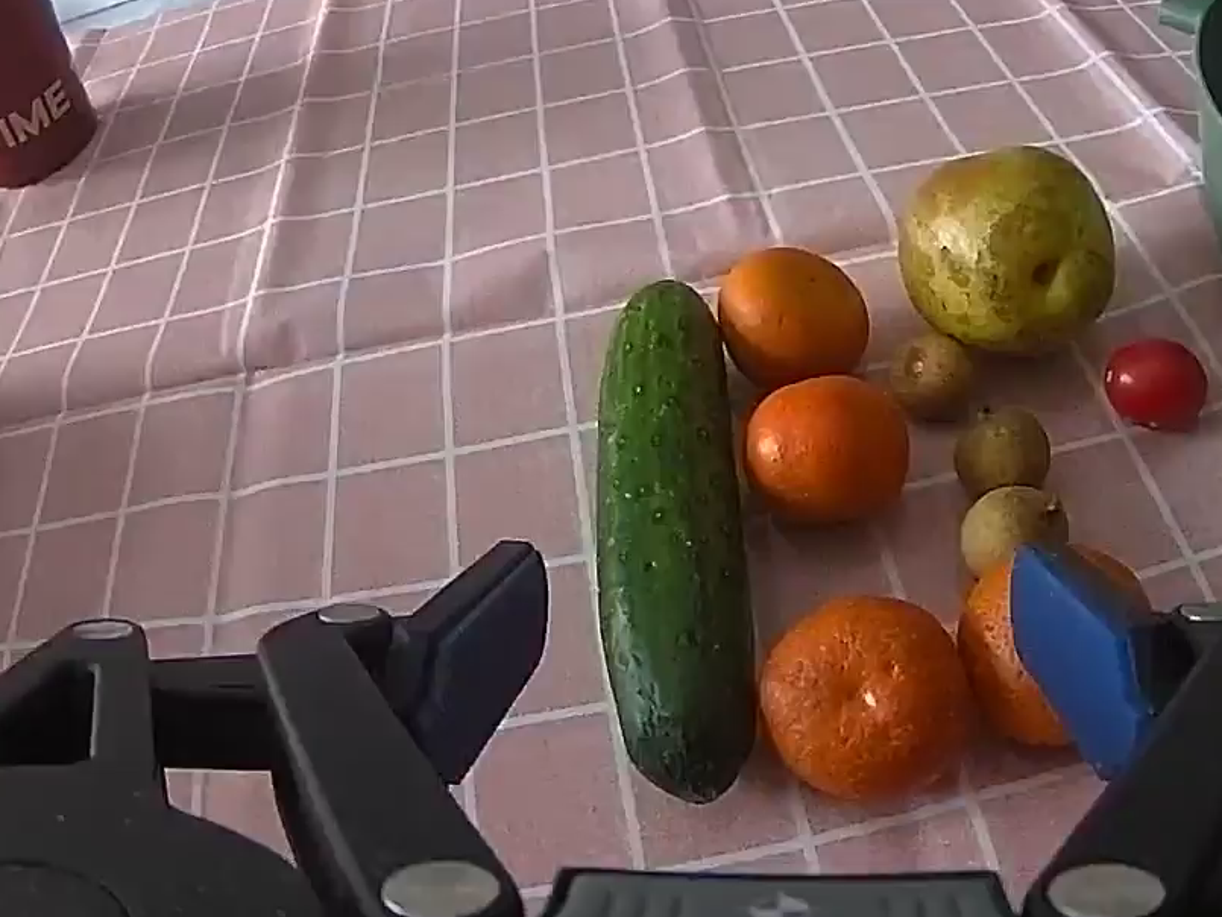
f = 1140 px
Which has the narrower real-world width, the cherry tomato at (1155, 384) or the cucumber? the cherry tomato
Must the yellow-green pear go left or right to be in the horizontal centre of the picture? left
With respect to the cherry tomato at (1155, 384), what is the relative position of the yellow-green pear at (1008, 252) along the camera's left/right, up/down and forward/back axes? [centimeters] left 4.3 centimetres / up 3.6 centimetres / back 0.4 centimetres
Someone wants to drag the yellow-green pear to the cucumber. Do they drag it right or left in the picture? left
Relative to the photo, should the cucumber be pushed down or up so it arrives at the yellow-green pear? up
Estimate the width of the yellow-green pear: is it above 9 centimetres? no
